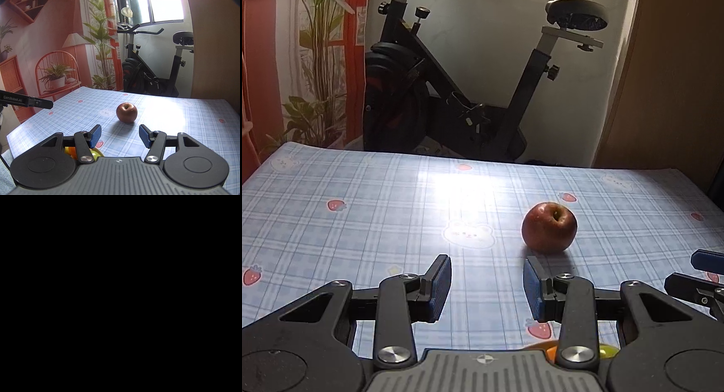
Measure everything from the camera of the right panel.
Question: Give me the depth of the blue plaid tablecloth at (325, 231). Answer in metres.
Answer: I'd say 0.357 m.

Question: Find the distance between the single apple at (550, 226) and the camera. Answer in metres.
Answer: I'd estimate 0.349 m.

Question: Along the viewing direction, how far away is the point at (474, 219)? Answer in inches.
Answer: Estimated at 16.5 in.

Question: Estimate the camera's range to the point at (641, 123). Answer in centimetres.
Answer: 63.5 cm, roughly.

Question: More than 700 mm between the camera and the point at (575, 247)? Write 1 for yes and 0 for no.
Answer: 0

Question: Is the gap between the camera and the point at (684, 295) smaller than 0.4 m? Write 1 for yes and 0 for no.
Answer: 1

